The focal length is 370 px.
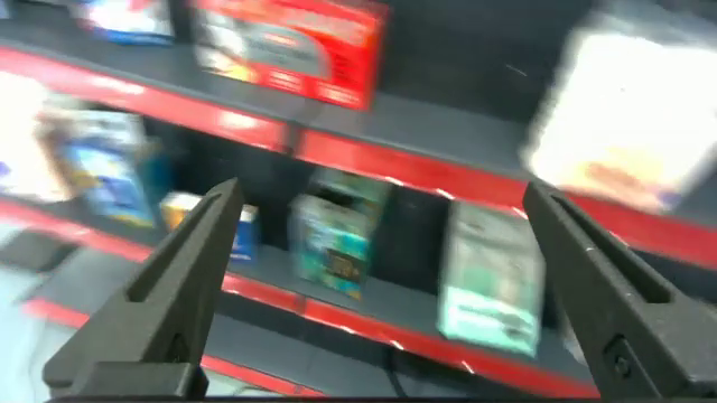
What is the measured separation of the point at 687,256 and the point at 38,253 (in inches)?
61.17

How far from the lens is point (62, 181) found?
2.485 ft

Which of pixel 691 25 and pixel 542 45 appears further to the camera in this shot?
pixel 542 45

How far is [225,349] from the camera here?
926 mm

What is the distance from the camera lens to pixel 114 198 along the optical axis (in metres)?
0.716

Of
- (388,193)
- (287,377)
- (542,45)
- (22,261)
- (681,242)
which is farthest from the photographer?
(22,261)

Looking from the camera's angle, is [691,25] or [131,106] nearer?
[691,25]

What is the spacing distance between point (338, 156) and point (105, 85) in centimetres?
33.0

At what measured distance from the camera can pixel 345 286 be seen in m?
0.695

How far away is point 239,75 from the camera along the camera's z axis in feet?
1.663

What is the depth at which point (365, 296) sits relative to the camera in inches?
28.34

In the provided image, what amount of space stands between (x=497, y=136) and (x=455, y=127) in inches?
2.26

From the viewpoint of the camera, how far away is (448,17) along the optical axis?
590mm

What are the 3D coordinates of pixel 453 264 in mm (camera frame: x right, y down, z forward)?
(180, 113, 702)

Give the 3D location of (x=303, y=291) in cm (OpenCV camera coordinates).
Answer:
(-10.5, 16.4, 70.2)

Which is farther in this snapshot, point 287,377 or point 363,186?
point 287,377

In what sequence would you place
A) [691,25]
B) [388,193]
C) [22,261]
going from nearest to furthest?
[691,25] < [388,193] < [22,261]

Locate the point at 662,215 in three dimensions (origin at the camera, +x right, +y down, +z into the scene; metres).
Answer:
(0.339, 0.012, 0.409)

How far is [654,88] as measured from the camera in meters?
0.339

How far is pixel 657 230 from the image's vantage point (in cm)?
41.4

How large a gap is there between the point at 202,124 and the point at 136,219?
38.2 centimetres

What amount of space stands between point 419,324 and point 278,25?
546 millimetres

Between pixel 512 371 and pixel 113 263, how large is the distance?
1044mm
